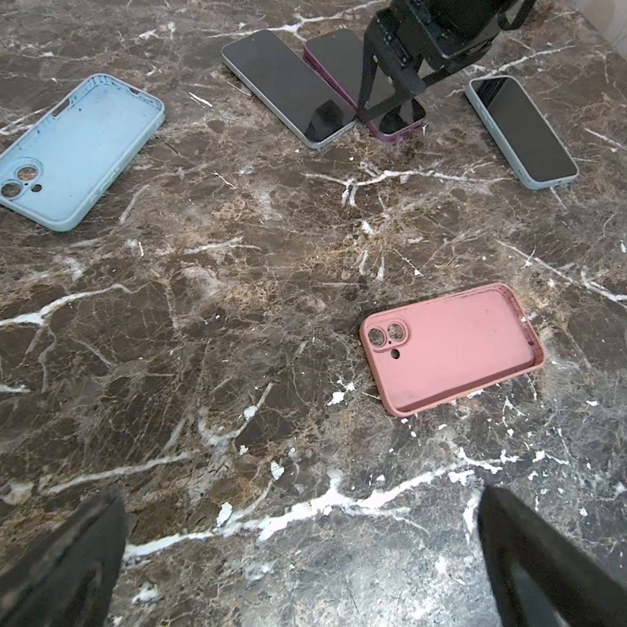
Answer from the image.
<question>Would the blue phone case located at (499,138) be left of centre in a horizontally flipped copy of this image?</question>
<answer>yes</answer>
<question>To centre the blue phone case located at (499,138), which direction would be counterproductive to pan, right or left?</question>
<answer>left</answer>
